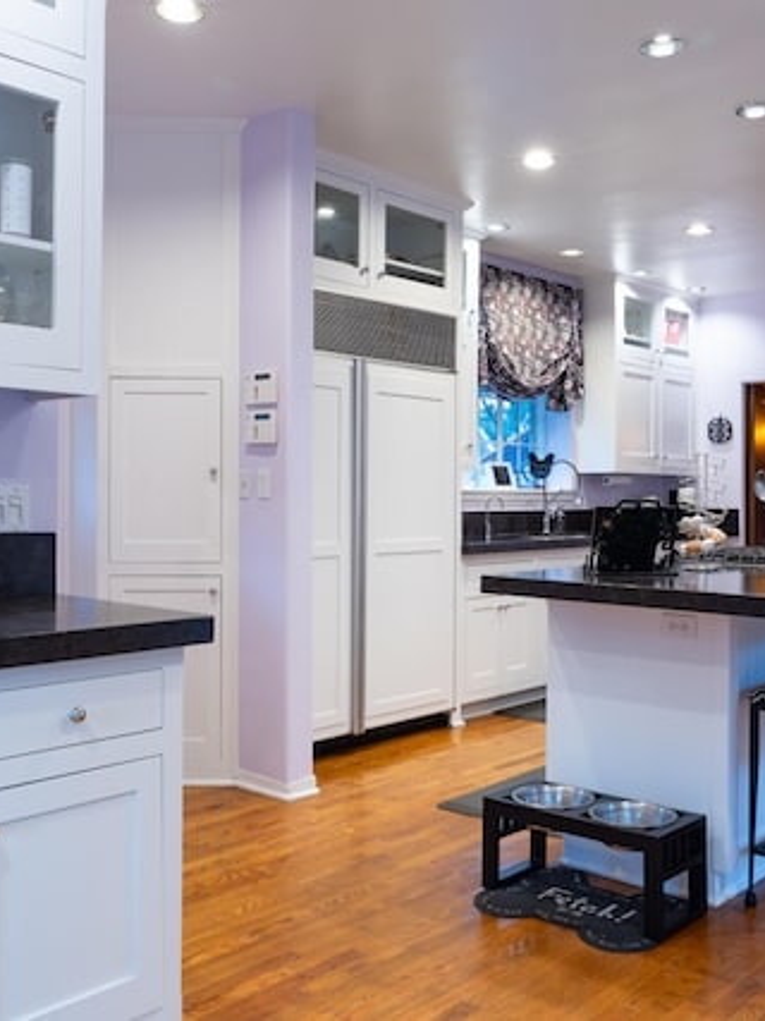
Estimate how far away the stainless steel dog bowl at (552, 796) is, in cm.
306.8
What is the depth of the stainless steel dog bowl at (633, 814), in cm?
290.2
